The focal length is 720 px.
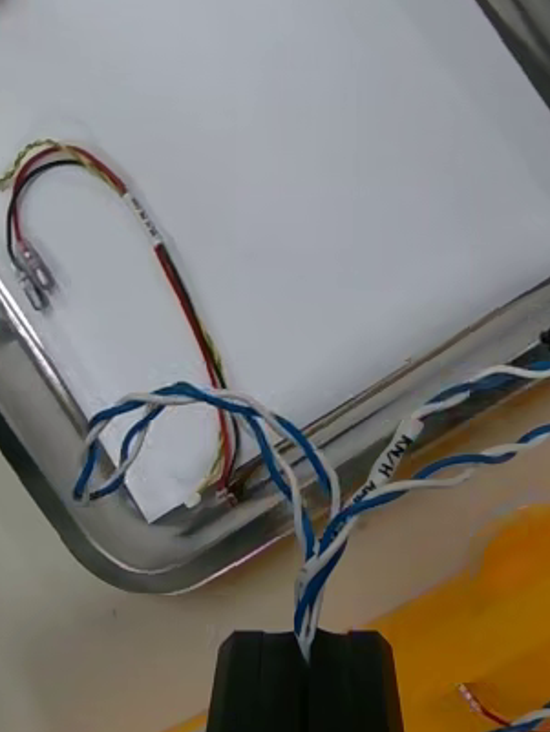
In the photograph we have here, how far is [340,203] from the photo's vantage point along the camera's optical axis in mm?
257

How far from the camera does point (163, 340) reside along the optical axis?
0.930 feet

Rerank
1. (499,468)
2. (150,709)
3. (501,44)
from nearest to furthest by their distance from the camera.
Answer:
(501,44) < (499,468) < (150,709)

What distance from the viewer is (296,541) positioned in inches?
11.57

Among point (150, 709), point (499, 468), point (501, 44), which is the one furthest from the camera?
point (150, 709)

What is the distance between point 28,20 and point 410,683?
10.55 inches

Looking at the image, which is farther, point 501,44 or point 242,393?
point 242,393

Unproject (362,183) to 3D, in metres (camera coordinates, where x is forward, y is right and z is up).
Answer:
(0.253, 0.031, 0.066)

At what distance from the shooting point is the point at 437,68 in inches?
9.42

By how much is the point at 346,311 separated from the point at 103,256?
0.10 m

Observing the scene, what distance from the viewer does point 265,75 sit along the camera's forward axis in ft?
0.83

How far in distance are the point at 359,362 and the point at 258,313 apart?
42 millimetres

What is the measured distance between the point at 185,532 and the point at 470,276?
0.15 m

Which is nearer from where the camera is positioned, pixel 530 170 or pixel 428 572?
pixel 530 170

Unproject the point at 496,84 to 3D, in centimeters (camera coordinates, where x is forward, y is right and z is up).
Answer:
(23.6, 7.6, 9.6)

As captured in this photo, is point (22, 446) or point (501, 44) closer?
point (501, 44)

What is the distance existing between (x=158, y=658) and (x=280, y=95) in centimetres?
23.8

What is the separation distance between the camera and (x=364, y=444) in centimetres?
26.0

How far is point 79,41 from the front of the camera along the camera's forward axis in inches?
10.47

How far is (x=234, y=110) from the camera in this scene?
0.26 metres

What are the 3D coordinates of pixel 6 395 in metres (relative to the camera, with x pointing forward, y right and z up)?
(0.279, -0.101, -0.011)

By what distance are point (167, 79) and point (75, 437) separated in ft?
0.47

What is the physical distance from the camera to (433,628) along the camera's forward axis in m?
0.23
